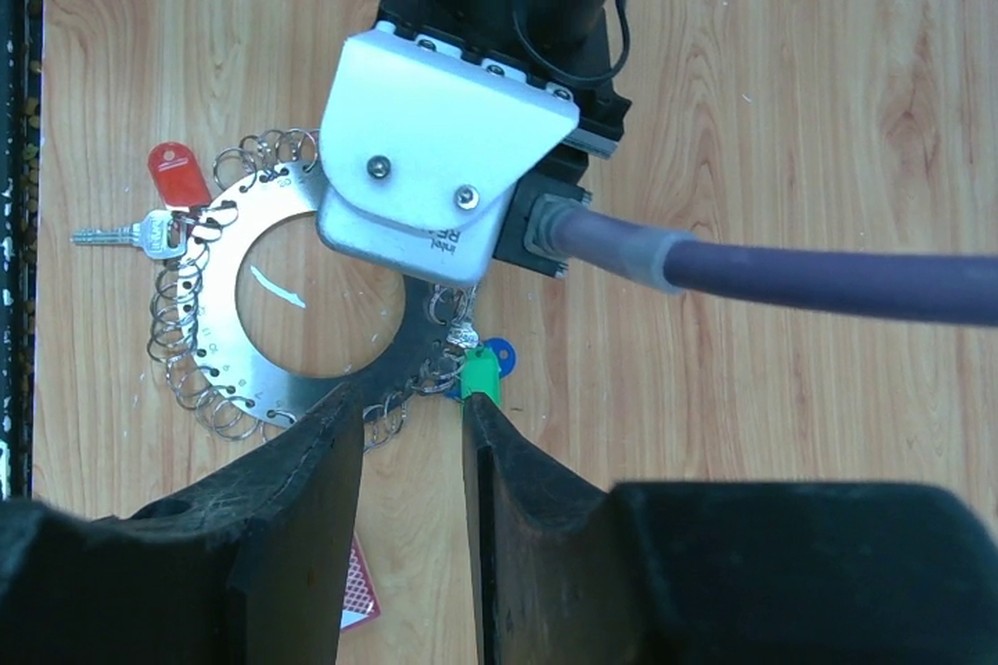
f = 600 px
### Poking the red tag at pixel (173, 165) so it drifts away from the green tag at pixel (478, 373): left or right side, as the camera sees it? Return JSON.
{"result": "right"}

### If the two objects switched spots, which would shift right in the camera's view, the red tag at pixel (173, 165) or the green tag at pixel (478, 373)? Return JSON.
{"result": "the red tag"}

